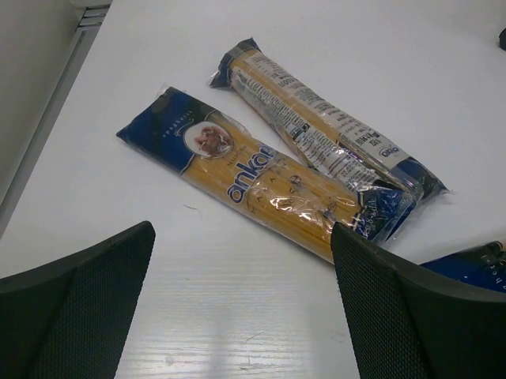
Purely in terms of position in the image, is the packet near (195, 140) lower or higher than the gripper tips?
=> The packet near (195, 140) is higher in the image.
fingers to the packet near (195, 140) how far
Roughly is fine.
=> 0.17 m in a straight line.
